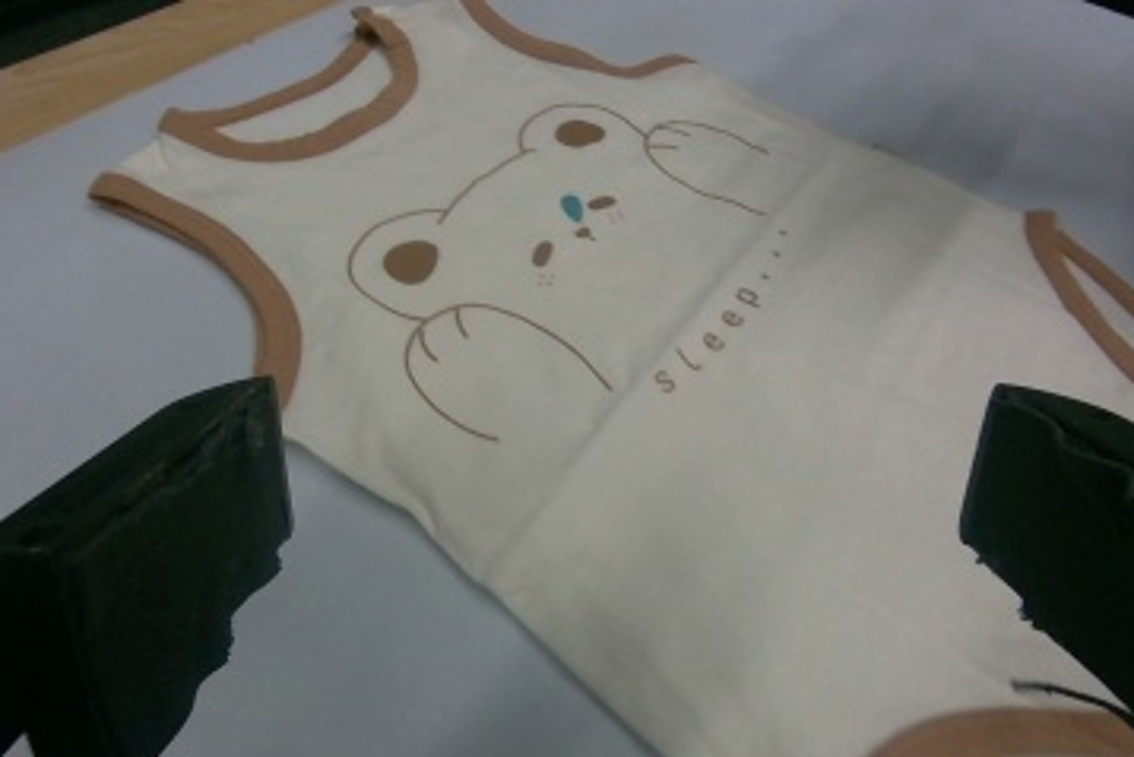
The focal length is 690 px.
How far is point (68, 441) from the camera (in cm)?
21.3
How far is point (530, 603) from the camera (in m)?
0.192
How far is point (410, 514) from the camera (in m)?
0.206
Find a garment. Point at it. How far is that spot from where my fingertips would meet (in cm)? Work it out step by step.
Where the fingertips would meet: pixel (619, 426), depth ≈ 11.4 cm
Garment: pixel (647, 324), depth ≈ 25.6 cm
Ahead = object depth - fingertip depth = 25.6 - 11.4 = 14.2 cm
Right of the fingertips ≈ 2.3 cm
Down from the fingertips ≈ -2.8 cm
Distance = √(ahead² + right² + down²) = √(14.2² + 2.3² + (-2.8)²) = 14.7 cm
